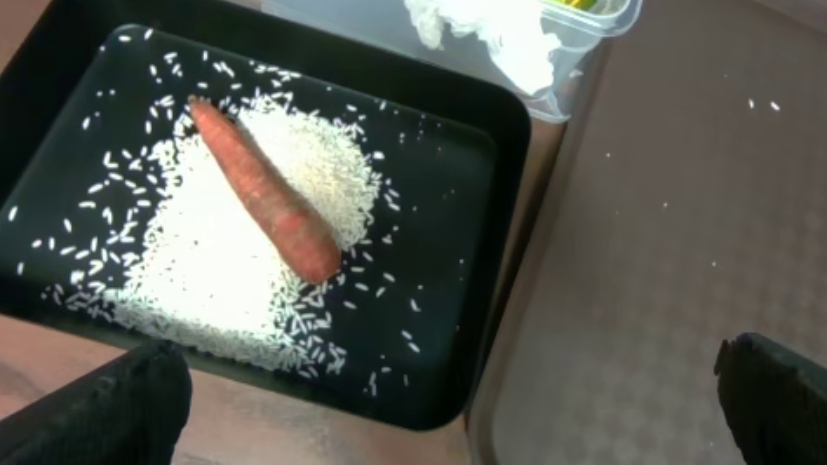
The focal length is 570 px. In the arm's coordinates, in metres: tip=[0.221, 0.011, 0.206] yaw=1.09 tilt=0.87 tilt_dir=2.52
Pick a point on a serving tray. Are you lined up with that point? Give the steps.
Serving tray: pixel (794, 253)
Going straight down, the gripper lands at: (374, 393)
Gap right in the image ≈ 0.261 m
Gap up in the image ≈ 0.086 m
Image right, in the arm's axes = (cos(yaw), sin(yaw)) = (cos(1.09), sin(1.09)) = (0.462, 0.887)
Image up, in the arm's axes = (-sin(yaw), cos(yaw)) = (-0.887, 0.462)
Move = gap right × image right + gap up × image up = 0.261 × (0.462, 0.887) + 0.086 × (-0.887, 0.462) = (0.044, 0.271) m
New position = tip + move = (0.221, 0.011) + (0.044, 0.271) = (0.265, 0.282) m
Length of the move = √(0.044² + 0.271²) = 0.275 m
Lined up (within 0.02 m)? 0.275 ≥ 0.02, so no
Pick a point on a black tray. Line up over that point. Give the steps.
Black tray: pixel (488, 253)
Going straight down, the gripper lands at: (374, 393)
Gap right in the image ≈ 0.058 m
Gap up in the image ≈ 0.074 m
Image right, in the arm's axes = (cos(yaw), sin(yaw)) = (cos(1.09), sin(1.09)) = (0.462, 0.887)
Image up, in the arm's axes = (-sin(yaw), cos(yaw)) = (-0.887, 0.462)
Move = gap right × image right + gap up × image up = 0.058 × (0.462, 0.887) + 0.074 × (-0.887, 0.462) = (-0.039, 0.086) m
New position = tip + move = (0.221, 0.011) + (-0.039, 0.086) = (0.182, 0.097) m
Length of the move = √((-0.039)² + 0.086²) = 0.094 m
Already lined up (within 0.02 m)? 0.094 ≥ 0.02, so no
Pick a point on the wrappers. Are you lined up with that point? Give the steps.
Wrappers: pixel (472, 0)
Going straight down, the gripper lands at: (374, 393)
Gap right in the image ≈ 0.037 m
Gap up in the image ≈ 0.201 m
Image right, in the arm's axes = (cos(yaw), sin(yaw)) = (cos(1.09), sin(1.09)) = (0.462, 0.887)
Image up, in the arm's axes = (-sin(yaw), cos(yaw)) = (-0.887, 0.462)
Move = gap right × image right + gap up × image up = 0.037 × (0.462, 0.887) + 0.201 × (-0.887, 0.462) = (-0.161, 0.126) m
New position = tip + move = (0.221, 0.011) + (-0.161, 0.126) = (0.060, 0.137) m
Length of the move = √((-0.161)² + 0.126²) = 0.204 m
Lined up (within 0.02 m)? 0.204 ≥ 0.02, so no
